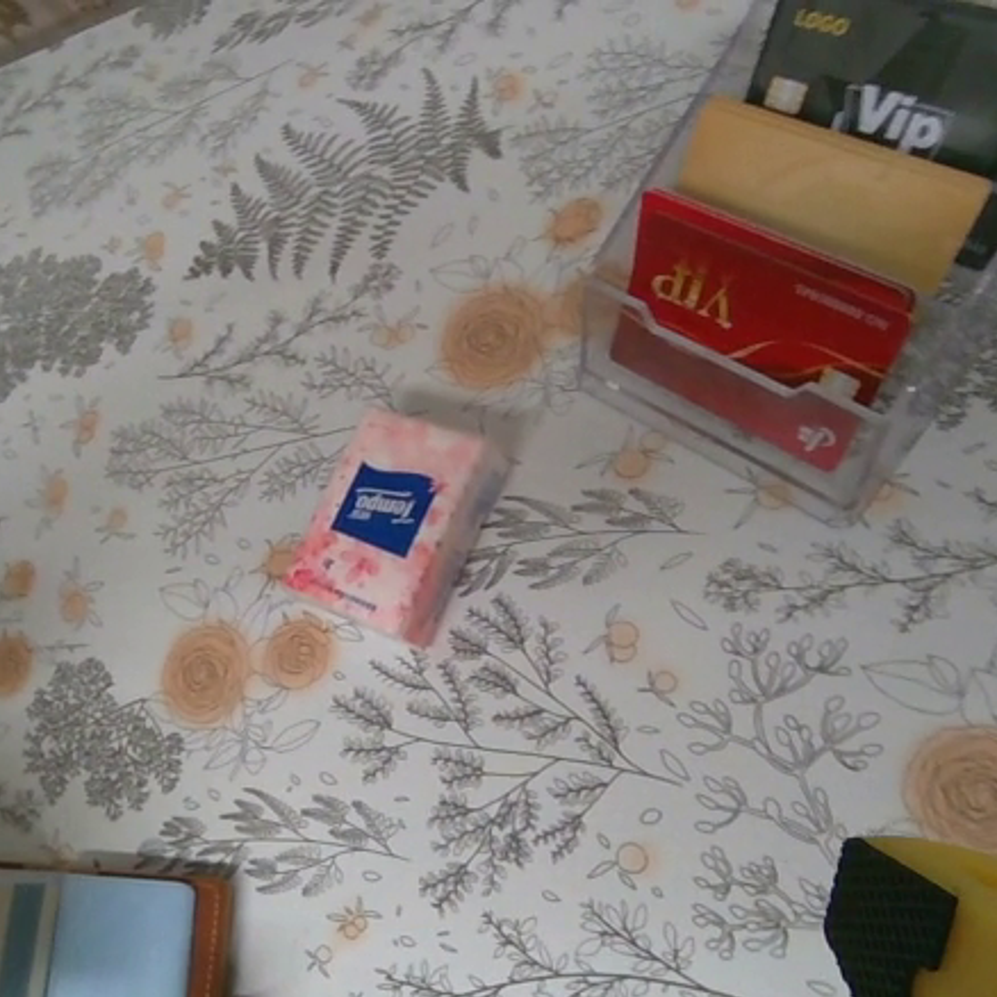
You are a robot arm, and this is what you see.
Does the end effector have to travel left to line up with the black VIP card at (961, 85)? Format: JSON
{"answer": false}

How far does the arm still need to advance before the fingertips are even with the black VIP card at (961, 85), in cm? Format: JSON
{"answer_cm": 19.7}

